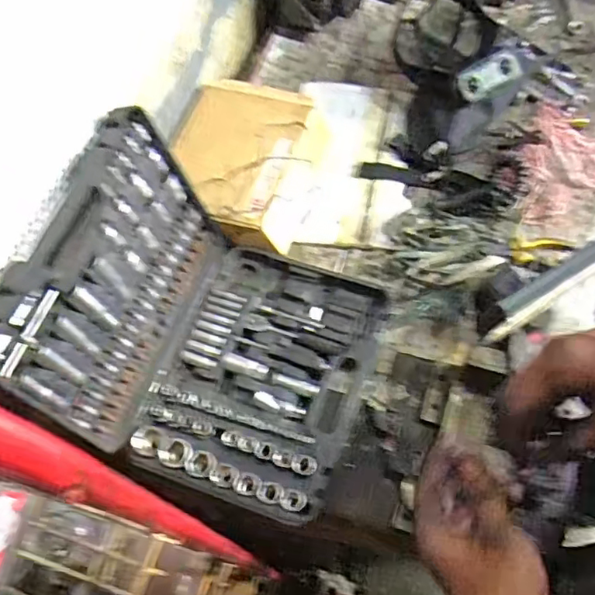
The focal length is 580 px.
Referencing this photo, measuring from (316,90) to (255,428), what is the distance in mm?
650

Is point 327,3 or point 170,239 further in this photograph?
point 327,3

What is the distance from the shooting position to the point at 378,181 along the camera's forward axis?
1.041 metres

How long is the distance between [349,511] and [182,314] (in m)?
0.391

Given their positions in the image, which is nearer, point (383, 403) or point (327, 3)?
point (383, 403)

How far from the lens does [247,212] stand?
929mm

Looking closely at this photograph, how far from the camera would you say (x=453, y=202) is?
0.991 m

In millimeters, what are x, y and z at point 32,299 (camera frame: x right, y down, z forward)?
(-293, 4, 646)

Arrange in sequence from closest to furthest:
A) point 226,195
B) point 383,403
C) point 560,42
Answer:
point 383,403 < point 226,195 < point 560,42

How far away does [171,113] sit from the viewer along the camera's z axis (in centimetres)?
105.1

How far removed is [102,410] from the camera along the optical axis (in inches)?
30.82

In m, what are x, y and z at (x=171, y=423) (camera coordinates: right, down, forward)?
(-0.178, 0.179, 0.808)

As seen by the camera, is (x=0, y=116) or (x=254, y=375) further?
(x=254, y=375)

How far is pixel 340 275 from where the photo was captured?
917 millimetres

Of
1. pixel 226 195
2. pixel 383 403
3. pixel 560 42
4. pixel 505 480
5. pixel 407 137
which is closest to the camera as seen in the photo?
pixel 505 480

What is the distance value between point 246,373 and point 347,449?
0.185m

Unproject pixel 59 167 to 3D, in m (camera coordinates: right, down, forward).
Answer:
(-0.284, -0.153, 0.715)

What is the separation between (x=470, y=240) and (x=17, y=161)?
653mm

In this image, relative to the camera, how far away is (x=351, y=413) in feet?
2.715

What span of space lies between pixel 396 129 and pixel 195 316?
0.513 m

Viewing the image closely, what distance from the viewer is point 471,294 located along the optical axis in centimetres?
88.9

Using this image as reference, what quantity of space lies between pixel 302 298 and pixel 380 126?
0.407 m

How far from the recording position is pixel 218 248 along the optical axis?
968 mm
